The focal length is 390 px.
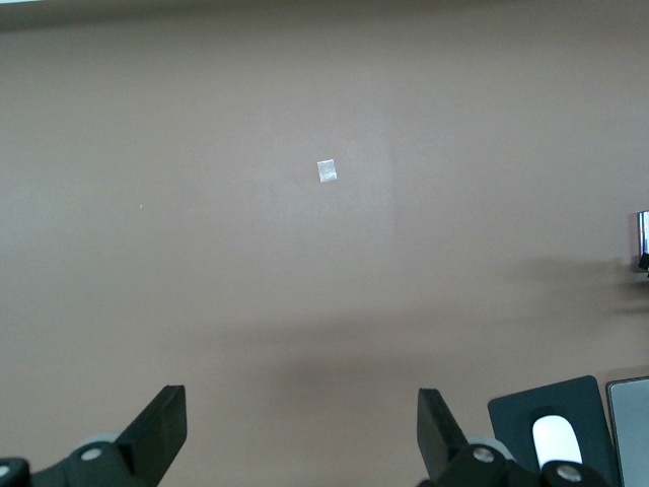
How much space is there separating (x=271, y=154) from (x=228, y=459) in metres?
0.456

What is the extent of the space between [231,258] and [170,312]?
0.403ft

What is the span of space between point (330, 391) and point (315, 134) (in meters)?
0.375

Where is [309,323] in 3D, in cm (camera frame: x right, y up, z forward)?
(-2.6, -11.0, 57.5)

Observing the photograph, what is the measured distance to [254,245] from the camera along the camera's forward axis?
57.4 centimetres

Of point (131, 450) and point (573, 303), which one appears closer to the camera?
point (131, 450)

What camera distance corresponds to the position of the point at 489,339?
568 millimetres

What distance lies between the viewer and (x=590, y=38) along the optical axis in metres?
0.549

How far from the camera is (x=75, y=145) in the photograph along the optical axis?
22.73 inches

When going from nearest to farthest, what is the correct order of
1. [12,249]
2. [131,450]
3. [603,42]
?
[131,450], [603,42], [12,249]

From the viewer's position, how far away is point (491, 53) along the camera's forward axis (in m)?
0.554

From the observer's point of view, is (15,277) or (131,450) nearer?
(131,450)

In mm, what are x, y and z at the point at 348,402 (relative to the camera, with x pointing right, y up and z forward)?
(30, -227, 577)

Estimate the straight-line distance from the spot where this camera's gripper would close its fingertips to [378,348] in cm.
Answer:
42.6

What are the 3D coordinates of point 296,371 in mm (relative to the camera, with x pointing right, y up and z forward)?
(-46, -182, 578)

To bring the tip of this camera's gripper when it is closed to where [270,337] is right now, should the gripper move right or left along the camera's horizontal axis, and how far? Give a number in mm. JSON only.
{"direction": "left", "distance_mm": 74}

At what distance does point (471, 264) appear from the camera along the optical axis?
1.855 ft

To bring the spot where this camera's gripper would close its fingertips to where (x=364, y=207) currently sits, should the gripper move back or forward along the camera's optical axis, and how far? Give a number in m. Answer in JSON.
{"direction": "forward", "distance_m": 0.403}

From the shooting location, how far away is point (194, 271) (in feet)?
1.896

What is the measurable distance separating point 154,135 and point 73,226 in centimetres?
18.3

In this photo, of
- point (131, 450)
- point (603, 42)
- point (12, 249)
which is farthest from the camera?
point (12, 249)

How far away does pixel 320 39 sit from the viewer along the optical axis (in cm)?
56.0

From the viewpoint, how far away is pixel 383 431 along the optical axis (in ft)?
1.890

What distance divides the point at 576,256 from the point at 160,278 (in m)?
0.606

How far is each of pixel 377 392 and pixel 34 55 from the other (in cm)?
70.6

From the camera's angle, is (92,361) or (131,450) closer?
(131,450)

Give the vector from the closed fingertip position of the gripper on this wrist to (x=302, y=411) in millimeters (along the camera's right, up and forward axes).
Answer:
(-27, -179, 415)
